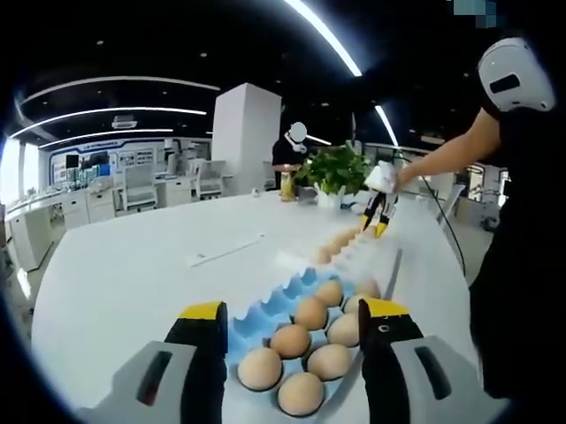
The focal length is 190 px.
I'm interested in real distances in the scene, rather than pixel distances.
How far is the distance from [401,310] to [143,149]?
19.325ft

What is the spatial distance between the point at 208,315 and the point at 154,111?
5.929 meters

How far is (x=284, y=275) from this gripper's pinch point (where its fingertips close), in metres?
0.249

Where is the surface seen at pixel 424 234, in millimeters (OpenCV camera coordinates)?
(539, 81, 608)

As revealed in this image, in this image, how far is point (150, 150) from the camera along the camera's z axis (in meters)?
4.004

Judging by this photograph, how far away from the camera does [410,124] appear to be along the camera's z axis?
3.622 m

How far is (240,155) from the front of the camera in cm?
295.0

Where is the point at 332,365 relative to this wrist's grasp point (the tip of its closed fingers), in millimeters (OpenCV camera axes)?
(43, 89, 4)

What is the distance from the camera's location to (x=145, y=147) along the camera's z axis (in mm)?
3936

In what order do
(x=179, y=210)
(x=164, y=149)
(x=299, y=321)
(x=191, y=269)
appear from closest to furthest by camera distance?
(x=299, y=321), (x=191, y=269), (x=179, y=210), (x=164, y=149)

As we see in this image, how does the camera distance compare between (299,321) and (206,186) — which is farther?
(206,186)

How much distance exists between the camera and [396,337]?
0.194 feet

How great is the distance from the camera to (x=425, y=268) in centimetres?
36.7

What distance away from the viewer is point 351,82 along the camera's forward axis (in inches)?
120.96

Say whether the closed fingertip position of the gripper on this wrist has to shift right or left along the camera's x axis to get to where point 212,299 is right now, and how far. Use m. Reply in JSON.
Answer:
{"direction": "left", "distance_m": 0.124}

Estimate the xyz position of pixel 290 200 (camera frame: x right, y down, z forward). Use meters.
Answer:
(0.007, -0.083, 1.085)

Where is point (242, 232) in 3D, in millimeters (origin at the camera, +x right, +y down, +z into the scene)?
(-146, 58, 576)

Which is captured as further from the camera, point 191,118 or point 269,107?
point 191,118

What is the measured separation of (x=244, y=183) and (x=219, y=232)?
8.807 ft

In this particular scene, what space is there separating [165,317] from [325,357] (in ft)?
0.758

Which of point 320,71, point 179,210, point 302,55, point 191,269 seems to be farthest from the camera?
point 320,71

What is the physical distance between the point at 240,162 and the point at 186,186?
39.35 inches

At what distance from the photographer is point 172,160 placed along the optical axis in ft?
9.598

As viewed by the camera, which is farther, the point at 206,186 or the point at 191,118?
the point at 191,118

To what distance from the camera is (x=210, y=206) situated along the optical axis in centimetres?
88.5

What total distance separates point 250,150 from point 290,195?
230.6cm

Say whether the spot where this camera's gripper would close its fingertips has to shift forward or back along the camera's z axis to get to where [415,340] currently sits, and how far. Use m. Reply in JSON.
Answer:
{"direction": "back", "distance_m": 0.071}
